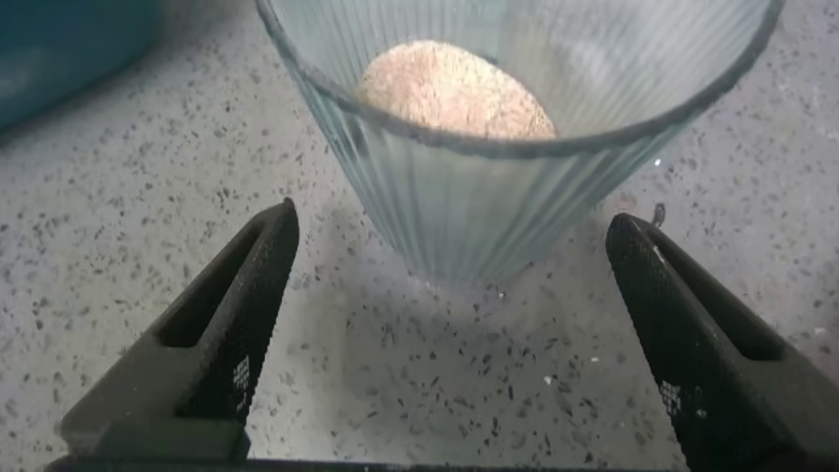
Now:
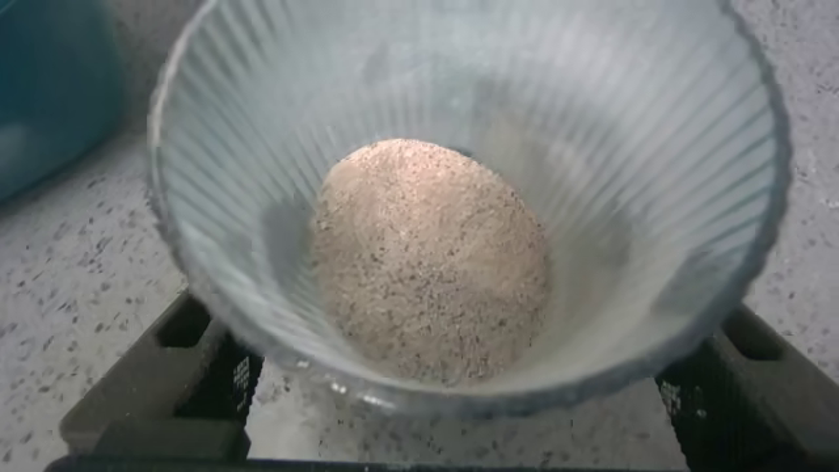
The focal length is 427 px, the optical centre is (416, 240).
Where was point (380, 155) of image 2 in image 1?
[416, 53]
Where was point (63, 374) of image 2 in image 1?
[113, 260]
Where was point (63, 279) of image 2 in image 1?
[109, 179]
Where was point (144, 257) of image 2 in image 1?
[184, 161]
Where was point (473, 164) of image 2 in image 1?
[499, 72]
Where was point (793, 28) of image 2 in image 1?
out of view
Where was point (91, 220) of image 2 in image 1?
[133, 127]
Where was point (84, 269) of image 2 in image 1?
[128, 170]
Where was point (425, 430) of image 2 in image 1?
[444, 317]
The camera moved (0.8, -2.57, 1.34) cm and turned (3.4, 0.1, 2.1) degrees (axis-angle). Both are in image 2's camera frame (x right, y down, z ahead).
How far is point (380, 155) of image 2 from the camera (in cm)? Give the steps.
Match in image 1: (416, 53)
Lens distortion: small
With the camera's turn undone = (416, 53) rotated by (-3.4, -0.1, -2.1) degrees = (409, 83)
Parallax in y = 83 − 155 = -72 px
Pixels from centre = 83 − 240 = -157 px
Depth = (focal length × move down − pixels from centre × move ahead) ÷ parallax = (427 × (-2.57) − (-157) × 1.34) ÷ (-72) = (-1097.39 − (-210.38)) ÷ (-72) = -887.01 ÷ (-72) = 12.3 cm
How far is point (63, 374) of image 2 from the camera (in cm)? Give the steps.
Match in image 1: (113, 260)
Lens distortion: small
With the camera's turn undone = (113, 260) rotated by (-3.4, -0.1, -2.1) degrees = (112, 297)
Parallax in y = 297 − 374 = -77 px
Pixels from centre = 297 − 240 = 57 px
Depth = (focal length × move down − pixels from centre × move ahead) ÷ parallax = (427 × (-2.57) − 57 × 1.34) ÷ (-77) = (-1097.39 − 76.38) ÷ (-77) = -1173.77 ÷ (-77) = 15.2 cm
